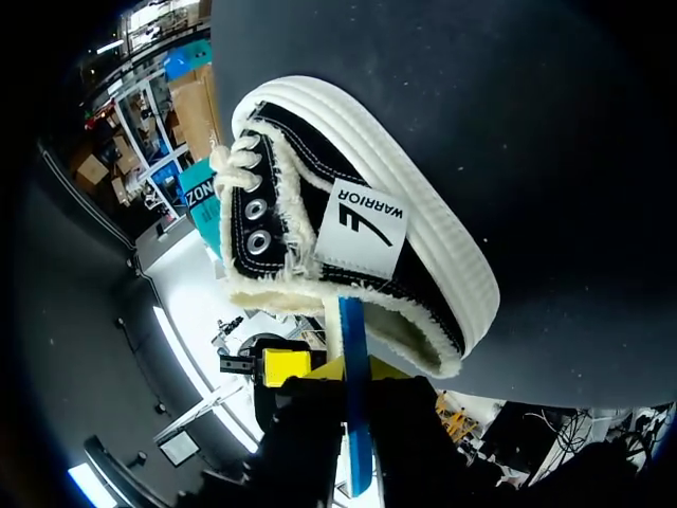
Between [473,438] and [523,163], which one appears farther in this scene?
[473,438]

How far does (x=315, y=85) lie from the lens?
0.10 meters

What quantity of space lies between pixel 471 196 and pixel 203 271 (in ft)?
13.68

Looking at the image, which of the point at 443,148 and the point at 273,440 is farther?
the point at 443,148

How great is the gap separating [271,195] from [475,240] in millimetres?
107

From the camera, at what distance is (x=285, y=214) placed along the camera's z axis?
0.09 meters

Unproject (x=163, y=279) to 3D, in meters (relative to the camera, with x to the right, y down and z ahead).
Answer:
(-3.425, 0.179, 2.930)

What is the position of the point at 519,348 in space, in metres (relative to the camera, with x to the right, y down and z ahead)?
(0.113, 0.053, 0.113)

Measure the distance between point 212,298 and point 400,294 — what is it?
12.892ft

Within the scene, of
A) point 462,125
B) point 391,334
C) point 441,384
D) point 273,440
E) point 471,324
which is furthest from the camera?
point 441,384

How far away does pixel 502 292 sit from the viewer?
0.11m

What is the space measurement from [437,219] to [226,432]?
4.05 metres

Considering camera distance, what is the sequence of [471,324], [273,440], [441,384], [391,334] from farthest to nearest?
1. [441,384]
2. [391,334]
3. [471,324]
4. [273,440]

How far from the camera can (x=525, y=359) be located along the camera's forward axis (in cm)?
11.2

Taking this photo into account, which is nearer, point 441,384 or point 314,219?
point 314,219

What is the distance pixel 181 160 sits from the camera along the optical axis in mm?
2357

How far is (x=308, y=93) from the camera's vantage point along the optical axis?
0.10 metres

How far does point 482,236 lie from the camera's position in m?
0.10

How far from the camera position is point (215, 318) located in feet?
10.14

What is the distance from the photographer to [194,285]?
3.15m

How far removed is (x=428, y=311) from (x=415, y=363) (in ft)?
0.19

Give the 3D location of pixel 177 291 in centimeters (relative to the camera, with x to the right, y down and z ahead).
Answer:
(-307.8, 37.7, 298.6)

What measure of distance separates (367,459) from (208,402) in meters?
1.62
